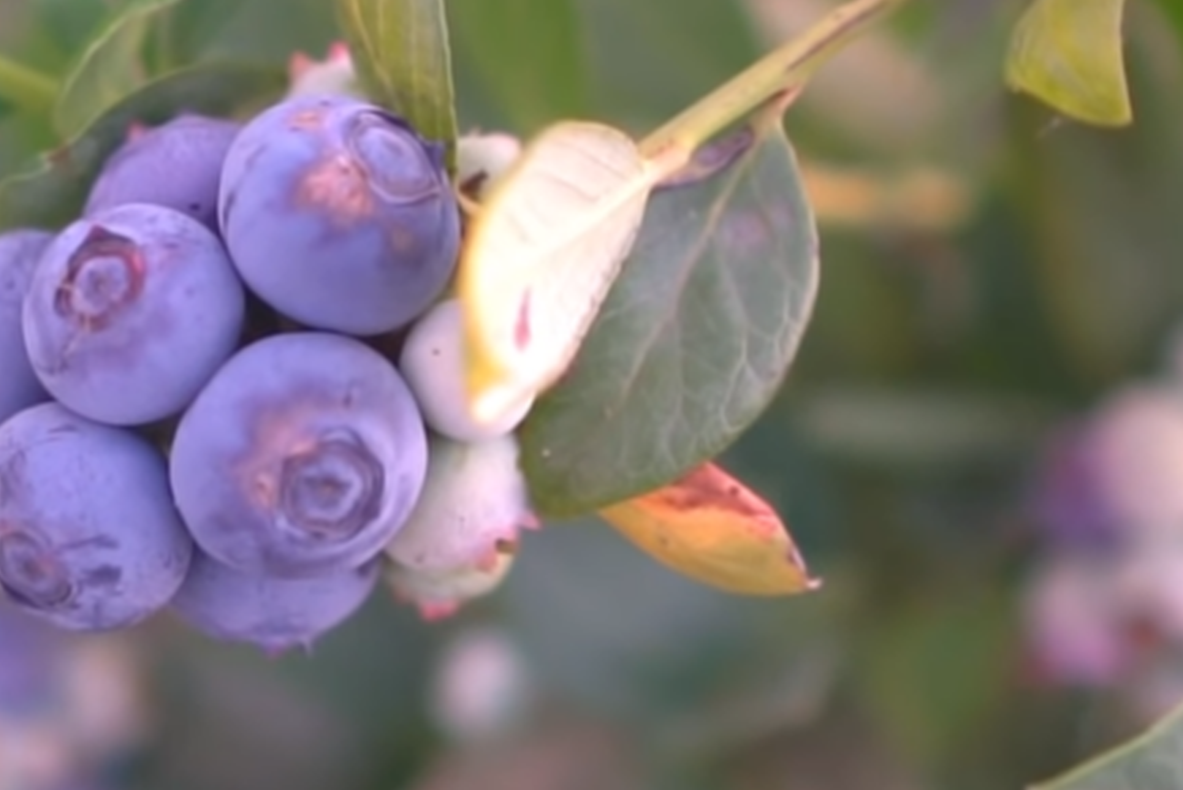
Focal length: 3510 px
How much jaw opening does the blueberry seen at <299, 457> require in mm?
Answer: 14 mm
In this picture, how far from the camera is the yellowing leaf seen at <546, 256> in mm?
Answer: 179 mm
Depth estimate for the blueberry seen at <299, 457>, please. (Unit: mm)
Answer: 185 mm
